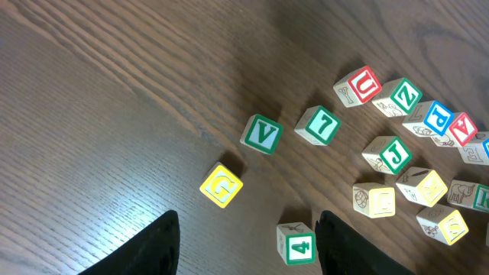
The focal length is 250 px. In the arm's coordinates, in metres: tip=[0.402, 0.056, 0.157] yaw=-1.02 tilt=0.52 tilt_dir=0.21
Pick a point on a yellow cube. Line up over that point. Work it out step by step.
Yellow cube: at (221, 186)
Where the gripper would land: (217, 178)
Offset right in the image: about 0.005 m
Offset up in the image: about -0.008 m
Image right, in the arm's axes = (cos(yaw), sin(yaw)) = (cos(-1.02), sin(-1.02)) = (0.523, -0.852)
Image up, in the arm's axes = (-sin(yaw), cos(yaw)) = (0.852, 0.523)
Move = offset right * image right + offset up * image up = 0.005 * (0.523, -0.852) + (-0.008) * (0.852, 0.523) = (-0.004, -0.008) m
Target = tip + move = (0.402, 0.056) + (-0.004, -0.008) = (0.398, 0.048) m
Length of the move = sqrt((-0.004)^2 + (-0.008)^2) = 0.009 m
Lined up already (within 0.02 m)? 0.009 < 0.02, so yes
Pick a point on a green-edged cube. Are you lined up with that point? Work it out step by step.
Green-edged cube: at (318, 125)
Where the gripper would land: (217, 178)
Offset right in the image: about 0.098 m
Offset up in the image: about 0.050 m
Image right, in the arm's axes = (cos(yaw), sin(yaw)) = (cos(-1.02), sin(-1.02)) = (0.523, -0.852)
Image up, in the arm's axes = (-sin(yaw), cos(yaw)) = (0.852, 0.523)
Move = offset right * image right + offset up * image up = 0.098 * (0.523, -0.852) + 0.050 * (0.852, 0.523) = (0.094, -0.057) m
Target = tip + move = (0.402, 0.056) + (0.094, -0.057) = (0.496, -0.001) m
Length of the move = sqrt(0.094^2 + (-0.057)^2) = 0.110 m
Lined up (within 0.02 m)? 0.110 >= 0.02, so no
